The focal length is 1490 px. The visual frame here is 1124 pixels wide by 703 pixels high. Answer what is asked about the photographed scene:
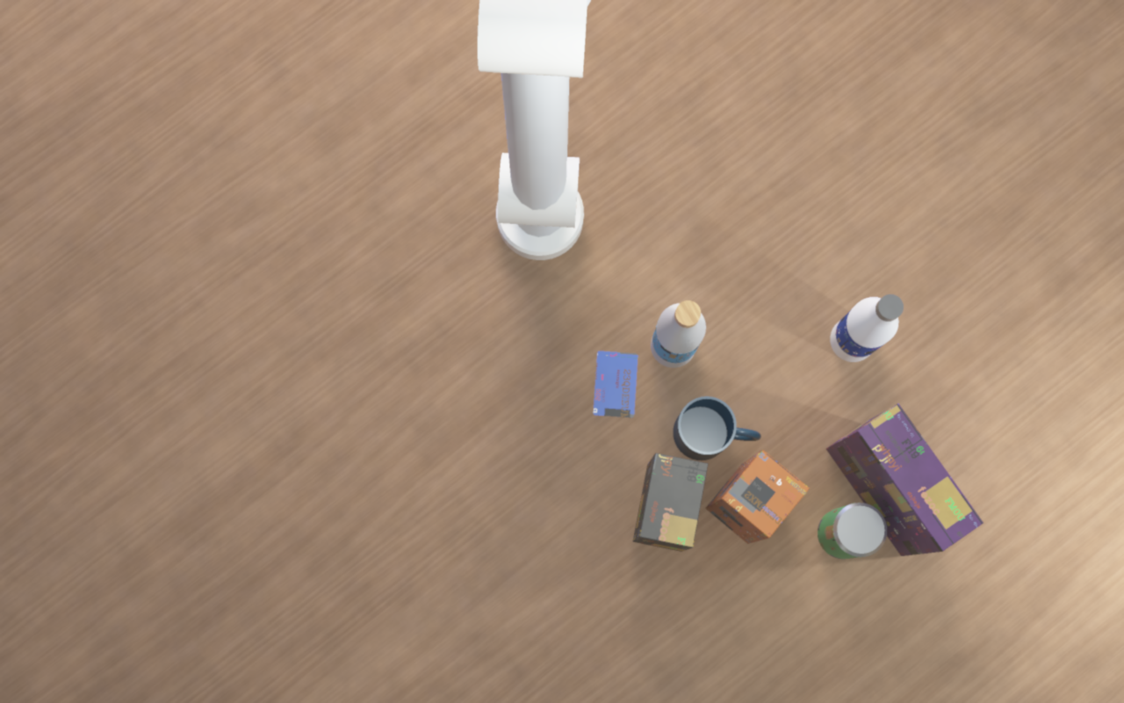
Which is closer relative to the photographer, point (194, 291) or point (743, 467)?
point (743, 467)

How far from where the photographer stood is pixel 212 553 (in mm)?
1935

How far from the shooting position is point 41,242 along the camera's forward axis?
200.1 centimetres

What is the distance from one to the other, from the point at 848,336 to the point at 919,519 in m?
0.262

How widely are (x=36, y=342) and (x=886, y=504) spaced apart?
112.6 cm

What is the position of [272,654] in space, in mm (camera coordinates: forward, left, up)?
(1914, 372, -389)

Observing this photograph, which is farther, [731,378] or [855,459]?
[731,378]

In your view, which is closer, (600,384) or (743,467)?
(743,467)

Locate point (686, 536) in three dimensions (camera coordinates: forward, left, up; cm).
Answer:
(177.4, -14.8, -22.0)

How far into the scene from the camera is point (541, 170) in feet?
5.541

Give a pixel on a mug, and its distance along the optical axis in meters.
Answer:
(708, 429), 1.958 meters

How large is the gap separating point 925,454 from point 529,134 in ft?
1.981

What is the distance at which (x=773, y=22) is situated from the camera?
6.739ft

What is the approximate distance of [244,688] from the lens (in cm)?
190.7

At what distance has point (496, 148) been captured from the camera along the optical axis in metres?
2.024

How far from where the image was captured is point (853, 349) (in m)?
1.899

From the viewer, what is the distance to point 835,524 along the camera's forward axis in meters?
1.824

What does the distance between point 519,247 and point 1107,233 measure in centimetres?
79.3
